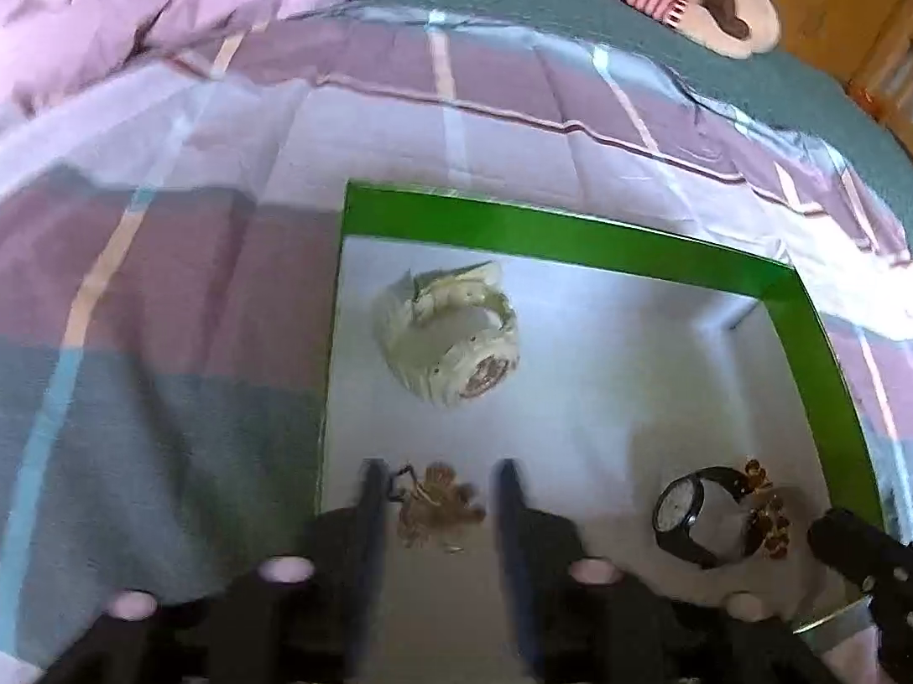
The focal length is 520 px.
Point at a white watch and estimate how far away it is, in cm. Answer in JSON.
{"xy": [444, 368], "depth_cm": 22.3}
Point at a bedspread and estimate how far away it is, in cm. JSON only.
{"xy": [57, 383], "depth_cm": 20.5}
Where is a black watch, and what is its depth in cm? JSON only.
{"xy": [677, 508], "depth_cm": 21.9}
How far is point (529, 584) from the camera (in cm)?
7.7
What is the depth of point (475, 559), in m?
0.209
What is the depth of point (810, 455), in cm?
24.5
